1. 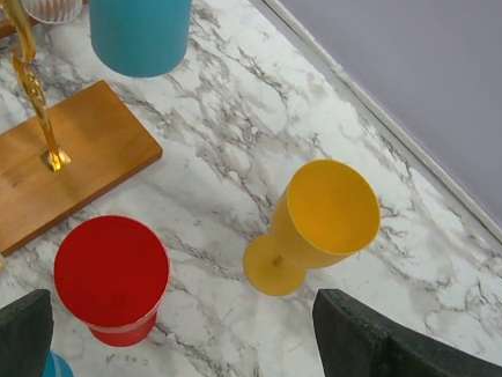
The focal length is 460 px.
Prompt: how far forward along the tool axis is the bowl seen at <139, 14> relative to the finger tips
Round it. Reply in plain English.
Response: 0.25 metres more.

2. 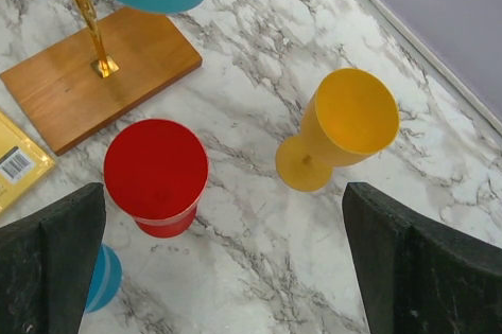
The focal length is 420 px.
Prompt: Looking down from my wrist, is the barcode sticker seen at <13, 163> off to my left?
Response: yes

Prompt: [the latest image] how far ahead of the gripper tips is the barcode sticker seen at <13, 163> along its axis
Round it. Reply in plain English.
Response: About 0.19 metres along the axis.

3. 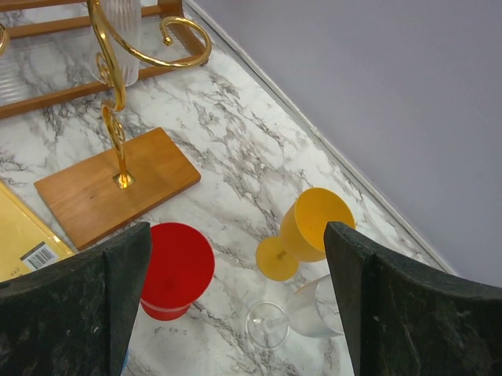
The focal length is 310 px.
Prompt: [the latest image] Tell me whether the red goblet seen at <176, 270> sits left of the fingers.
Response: yes

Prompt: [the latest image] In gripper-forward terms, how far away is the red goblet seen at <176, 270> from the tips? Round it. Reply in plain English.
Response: 0.06 metres forward.

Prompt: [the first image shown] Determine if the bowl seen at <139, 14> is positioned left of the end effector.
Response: yes

